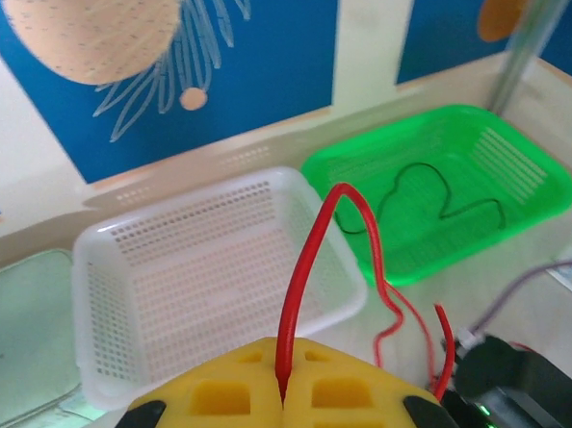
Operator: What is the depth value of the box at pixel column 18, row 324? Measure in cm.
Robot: Along the camera's viewing axis, the box at pixel column 18, row 324 is 46.9 cm out.
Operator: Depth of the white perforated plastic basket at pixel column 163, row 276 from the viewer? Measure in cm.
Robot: The distance from the camera to the white perforated plastic basket at pixel column 163, row 276 is 59.7 cm.
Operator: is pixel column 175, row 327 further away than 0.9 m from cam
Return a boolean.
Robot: False
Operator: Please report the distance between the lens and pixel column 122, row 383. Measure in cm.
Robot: Measured from the camera, pixel column 122, row 383 is 45.4 cm away.
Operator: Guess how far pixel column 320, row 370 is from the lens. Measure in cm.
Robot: In camera coordinates, pixel column 320, row 370 has a depth of 7.3 cm.
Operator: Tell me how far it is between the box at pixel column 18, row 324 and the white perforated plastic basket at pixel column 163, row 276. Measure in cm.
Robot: The box at pixel column 18, row 324 and the white perforated plastic basket at pixel column 163, row 276 are 19.7 cm apart.
